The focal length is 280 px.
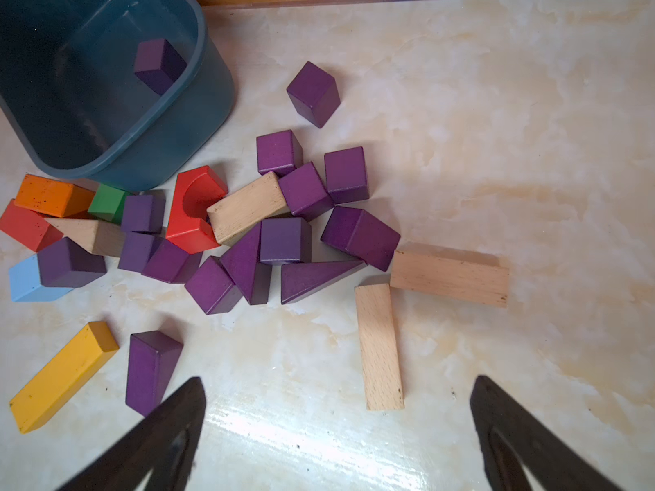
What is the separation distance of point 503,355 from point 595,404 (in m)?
0.056

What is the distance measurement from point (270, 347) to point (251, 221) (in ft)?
0.301

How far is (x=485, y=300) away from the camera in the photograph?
0.584ft

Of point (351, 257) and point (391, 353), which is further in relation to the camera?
point (351, 257)

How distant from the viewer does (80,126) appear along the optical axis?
28.4 cm

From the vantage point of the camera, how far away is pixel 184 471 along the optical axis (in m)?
0.090

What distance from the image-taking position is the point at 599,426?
0.167 m

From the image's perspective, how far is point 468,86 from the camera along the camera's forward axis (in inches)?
8.59

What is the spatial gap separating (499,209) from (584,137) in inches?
3.11

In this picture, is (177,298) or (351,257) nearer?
(351,257)

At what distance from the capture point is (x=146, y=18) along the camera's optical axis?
0.302 metres

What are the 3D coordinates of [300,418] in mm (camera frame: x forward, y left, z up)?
(203, 19, -117)

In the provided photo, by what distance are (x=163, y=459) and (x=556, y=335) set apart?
0.221m

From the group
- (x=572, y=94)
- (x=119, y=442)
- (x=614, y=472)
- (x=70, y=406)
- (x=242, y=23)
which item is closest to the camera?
(x=119, y=442)

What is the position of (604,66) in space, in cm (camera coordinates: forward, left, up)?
(19.9, -21.1, 12.7)

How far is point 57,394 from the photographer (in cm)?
23.2

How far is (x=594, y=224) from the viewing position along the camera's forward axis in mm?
184

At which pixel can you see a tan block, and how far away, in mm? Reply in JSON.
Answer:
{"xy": [378, 346], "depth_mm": 187}
